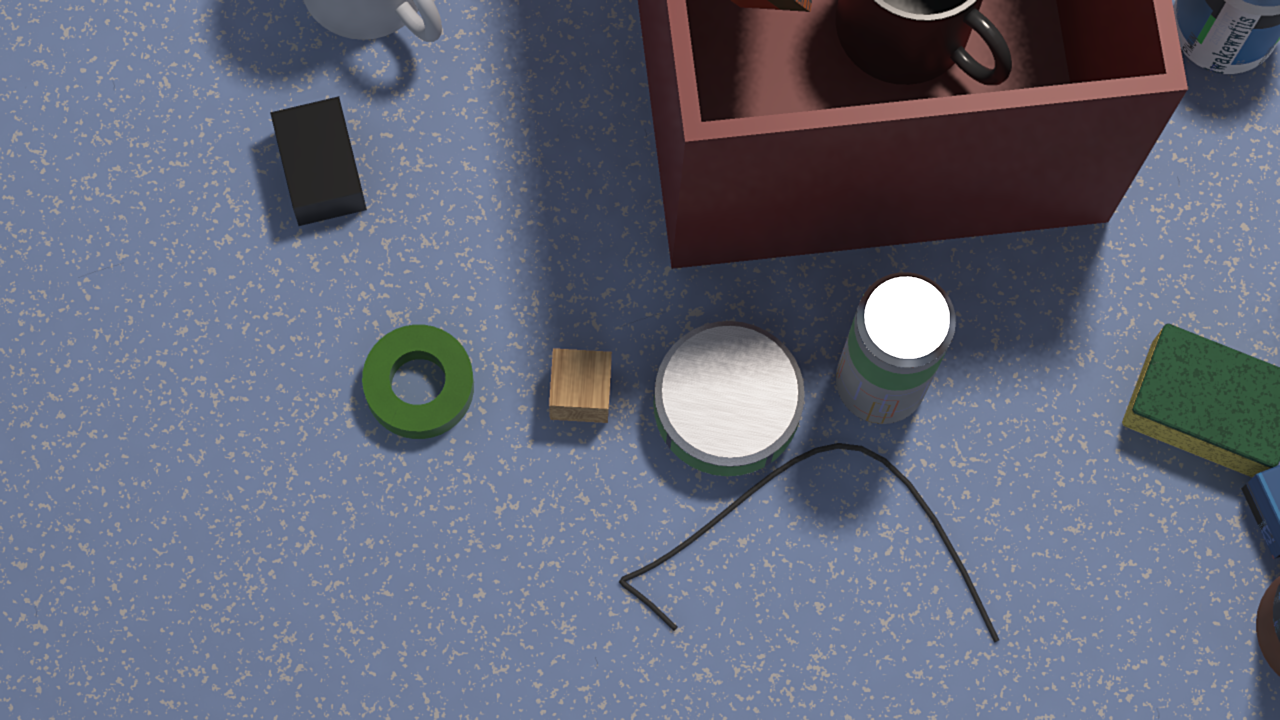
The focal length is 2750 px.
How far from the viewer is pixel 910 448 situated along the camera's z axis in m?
1.583

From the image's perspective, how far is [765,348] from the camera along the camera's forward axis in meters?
1.560

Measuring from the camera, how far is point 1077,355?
5.248 feet

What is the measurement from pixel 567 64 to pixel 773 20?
0.127m

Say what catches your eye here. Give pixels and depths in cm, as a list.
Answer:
- cube (580,385): 155.4 cm
- mug (919,39): 156.9 cm

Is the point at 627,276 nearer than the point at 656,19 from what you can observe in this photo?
No

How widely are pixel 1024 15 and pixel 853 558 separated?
13.75 inches

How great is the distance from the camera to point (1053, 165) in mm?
1504

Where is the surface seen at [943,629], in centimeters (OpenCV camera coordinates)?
(17.2, 15.3, 155.6)

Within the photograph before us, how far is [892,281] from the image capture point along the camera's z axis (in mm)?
1469

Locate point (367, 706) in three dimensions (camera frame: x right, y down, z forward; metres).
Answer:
(-0.153, 0.194, 1.537)

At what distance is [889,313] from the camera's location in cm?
146.4

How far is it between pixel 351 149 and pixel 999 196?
37.3cm

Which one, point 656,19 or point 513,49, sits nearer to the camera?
point 656,19

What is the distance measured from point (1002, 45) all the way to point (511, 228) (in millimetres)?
304

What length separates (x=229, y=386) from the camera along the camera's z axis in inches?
62.37

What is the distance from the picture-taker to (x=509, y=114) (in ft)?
5.352
